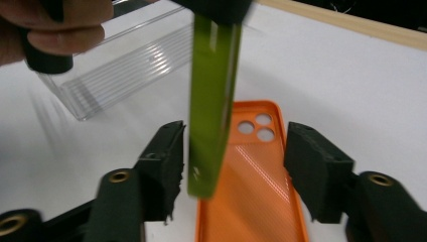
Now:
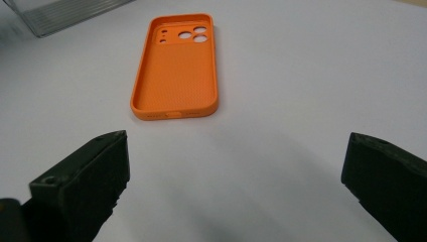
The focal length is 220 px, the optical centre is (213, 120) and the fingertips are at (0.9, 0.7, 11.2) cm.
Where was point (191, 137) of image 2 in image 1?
out of view
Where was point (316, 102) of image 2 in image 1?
out of view
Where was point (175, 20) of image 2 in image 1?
[234, 106]
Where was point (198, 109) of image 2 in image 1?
out of view
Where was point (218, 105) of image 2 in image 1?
out of view
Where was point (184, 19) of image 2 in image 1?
[244, 105]
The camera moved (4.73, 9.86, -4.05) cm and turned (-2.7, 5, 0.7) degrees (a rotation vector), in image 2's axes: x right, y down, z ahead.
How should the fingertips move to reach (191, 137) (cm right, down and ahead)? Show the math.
Same point in image 1: out of view, so can't triangulate
Depth ≈ 17.1 cm
Right of the camera = (x - centre x) * depth / focal length = (191 - 213) * 17.1 / 220 = -1.7 cm
Down from the camera = (y - centre y) * depth / focal length = (137 - 120) * 17.1 / 220 = 1.3 cm
From the fingertips = (right, down, depth) - fingertips = (-1.7, 1.3, 17.1) - (0.9, 0.7, 11.2) = (-2.6, 0.6, 5.9) cm
Between the fingers? no
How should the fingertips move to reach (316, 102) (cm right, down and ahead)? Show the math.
Same point in image 1: out of view, so can't triangulate
Depth ≈ 18.6 cm
Right of the camera = (x - centre x) * depth / focal length = (316 - 213) * 18.6 / 220 = 8.7 cm
Down from the camera = (y - centre y) * depth / focal length = (102 - 120) * 18.6 / 220 = -1.5 cm
From the fingertips = (right, down, depth) - fingertips = (8.7, -1.5, 18.6) - (0.9, 0.7, 11.2) = (7.8, -2.2, 7.4) cm
Between the fingers? no
